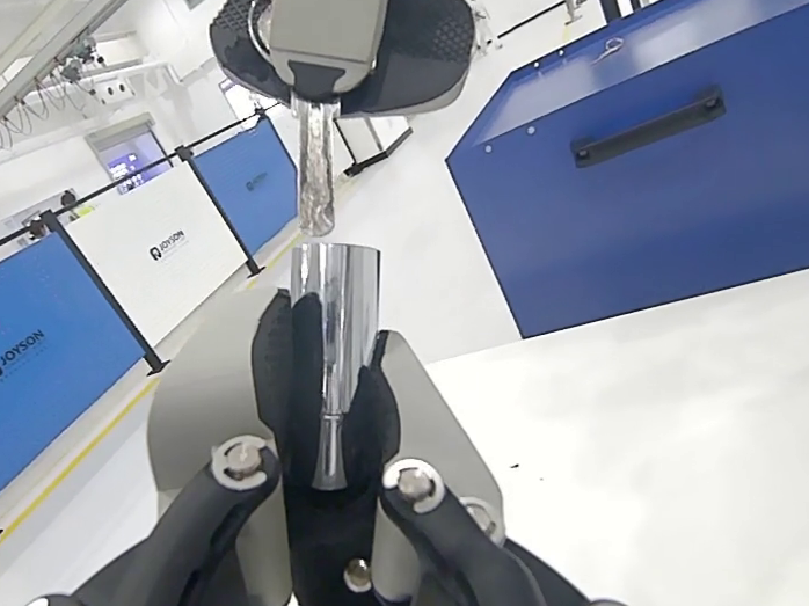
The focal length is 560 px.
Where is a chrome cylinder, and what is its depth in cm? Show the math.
Position in the image: (336, 272)
Opposite edges: (331, 488), (336, 244)
Apparent size = √((336 − 331)² + (488 − 244)²) = 244 px
True size ≈ 5.0 cm
Distance = focal length × true size ÷ apparent size = 560 × 5.0 ÷ 244 = 11.5 cm
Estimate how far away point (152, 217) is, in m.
3.974
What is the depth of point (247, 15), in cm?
12.5
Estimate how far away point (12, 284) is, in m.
3.026
